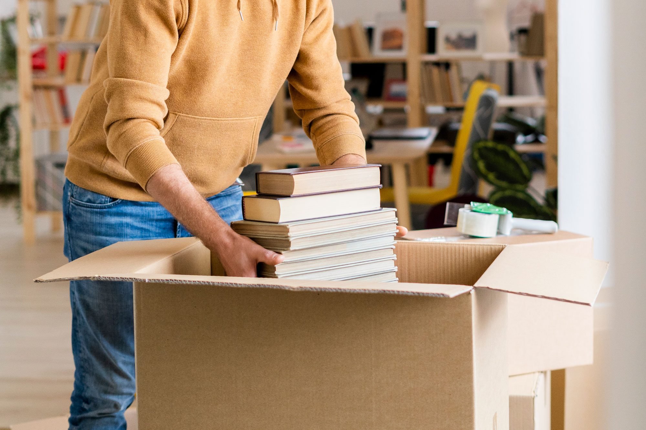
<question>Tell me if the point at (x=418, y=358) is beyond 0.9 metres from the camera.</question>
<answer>yes</answer>
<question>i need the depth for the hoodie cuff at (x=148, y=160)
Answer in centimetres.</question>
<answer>173.6 centimetres</answer>
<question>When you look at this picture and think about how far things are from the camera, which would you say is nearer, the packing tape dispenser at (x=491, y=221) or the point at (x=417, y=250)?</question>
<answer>the point at (x=417, y=250)</answer>
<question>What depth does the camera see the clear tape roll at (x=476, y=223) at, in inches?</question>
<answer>83.5 inches</answer>
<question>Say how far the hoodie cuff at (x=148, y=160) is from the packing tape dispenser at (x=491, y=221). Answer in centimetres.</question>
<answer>72.5 centimetres</answer>
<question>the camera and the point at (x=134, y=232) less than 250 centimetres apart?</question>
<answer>yes</answer>
